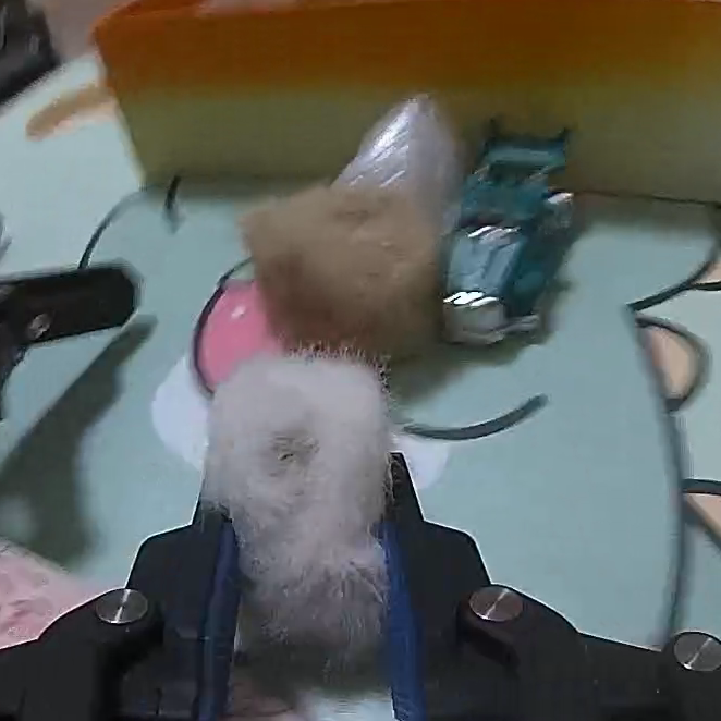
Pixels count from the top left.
Moving the white fur pompom and the teal toy car only sideways so that one eclipses the other as seen from the camera, which gets eclipsed, the teal toy car or the white fur pompom? Answer: the teal toy car
If I drag the brown fur ball straight toward the teal toy car, which way does it move in the image, right or left? Answer: right
Which half of the picture (left or right) would you mask so that the teal toy car disappears? Answer: right
If you set aside whichever of the white fur pompom and the teal toy car is farther from the camera, is the white fur pompom what remains? Answer: yes
Using top-left origin pixel coordinates, which of the white fur pompom or the teal toy car has the minimum vertical coordinate? Answer: the teal toy car
